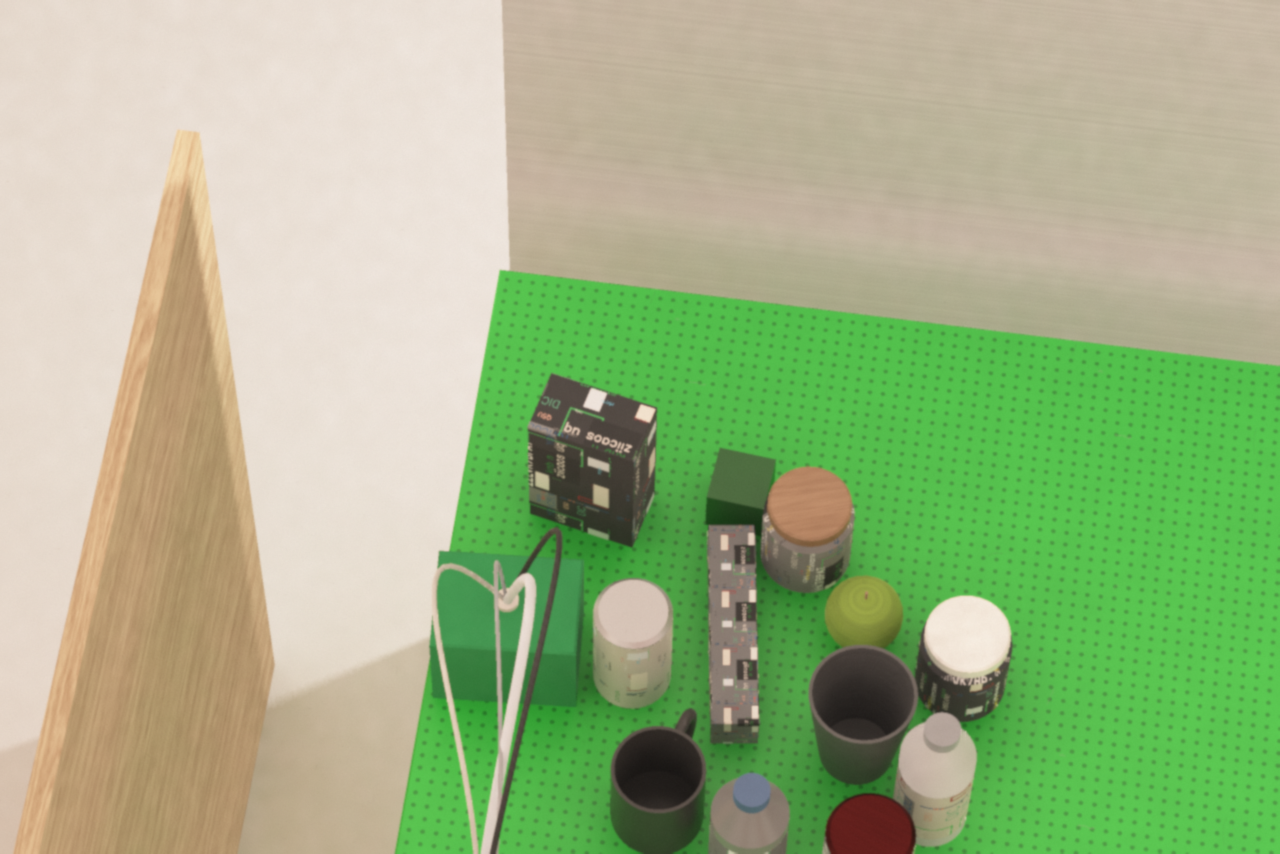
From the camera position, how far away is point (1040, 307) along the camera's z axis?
13.291 ft

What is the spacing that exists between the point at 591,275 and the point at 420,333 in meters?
0.838

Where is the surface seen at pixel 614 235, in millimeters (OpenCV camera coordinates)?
(-24, -178, 4044)

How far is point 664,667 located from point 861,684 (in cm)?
16.6

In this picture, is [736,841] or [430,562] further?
[430,562]

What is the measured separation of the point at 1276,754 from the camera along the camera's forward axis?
3686 millimetres

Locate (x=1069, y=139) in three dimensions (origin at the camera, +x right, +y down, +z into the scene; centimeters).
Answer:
(37.4, -25.1, 380.2)

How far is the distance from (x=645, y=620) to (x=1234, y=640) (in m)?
0.523

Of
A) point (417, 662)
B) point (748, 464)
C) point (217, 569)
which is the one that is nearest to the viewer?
point (748, 464)

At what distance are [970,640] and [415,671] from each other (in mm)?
1210

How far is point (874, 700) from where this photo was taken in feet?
12.028

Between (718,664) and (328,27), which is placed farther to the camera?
(328,27)

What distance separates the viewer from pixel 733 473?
3.756 meters

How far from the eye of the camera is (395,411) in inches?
191.92

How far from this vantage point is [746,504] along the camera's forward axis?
374.1cm

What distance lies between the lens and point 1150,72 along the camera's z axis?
3697mm

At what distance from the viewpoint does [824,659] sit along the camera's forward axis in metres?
3.603
